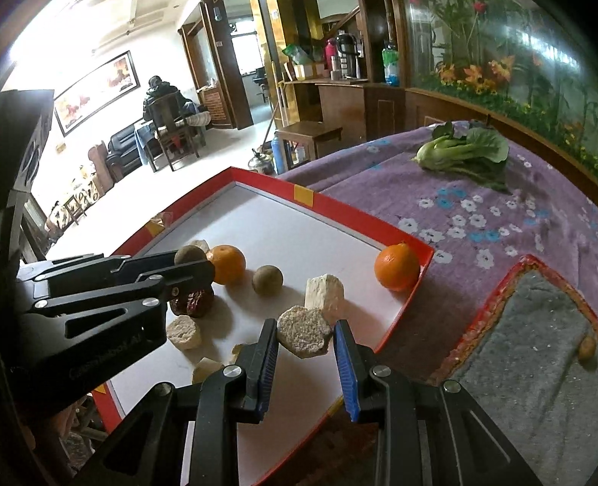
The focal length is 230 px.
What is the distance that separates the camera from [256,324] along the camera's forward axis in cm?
15.6

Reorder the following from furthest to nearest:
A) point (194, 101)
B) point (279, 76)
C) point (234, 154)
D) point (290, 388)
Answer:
point (194, 101), point (234, 154), point (279, 76), point (290, 388)

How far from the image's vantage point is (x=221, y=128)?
361.8cm

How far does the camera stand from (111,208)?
7.708 feet

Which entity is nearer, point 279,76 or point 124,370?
point 124,370

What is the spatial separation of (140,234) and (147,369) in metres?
0.15

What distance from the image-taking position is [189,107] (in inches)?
101.03

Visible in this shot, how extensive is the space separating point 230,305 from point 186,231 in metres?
0.13

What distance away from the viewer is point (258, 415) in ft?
0.19

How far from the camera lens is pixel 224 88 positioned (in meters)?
2.91

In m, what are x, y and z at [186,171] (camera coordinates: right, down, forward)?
(-1.336, -0.878, 2.478)

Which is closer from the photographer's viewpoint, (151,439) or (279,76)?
(151,439)

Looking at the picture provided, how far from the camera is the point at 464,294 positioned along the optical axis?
0.16 meters

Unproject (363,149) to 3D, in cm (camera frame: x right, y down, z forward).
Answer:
(10.1, -15.1, 34.3)

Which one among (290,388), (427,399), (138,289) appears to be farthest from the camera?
(290,388)

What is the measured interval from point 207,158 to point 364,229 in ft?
9.50

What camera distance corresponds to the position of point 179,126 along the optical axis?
2396 millimetres

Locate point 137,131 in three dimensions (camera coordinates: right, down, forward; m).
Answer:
(-2.222, -1.613, 2.405)

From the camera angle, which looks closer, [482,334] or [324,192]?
[482,334]

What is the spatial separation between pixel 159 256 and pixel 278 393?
11.5 cm

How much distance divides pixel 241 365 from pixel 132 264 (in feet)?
0.31

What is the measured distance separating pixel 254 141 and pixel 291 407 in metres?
3.00

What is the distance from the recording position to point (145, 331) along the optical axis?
6.4 centimetres
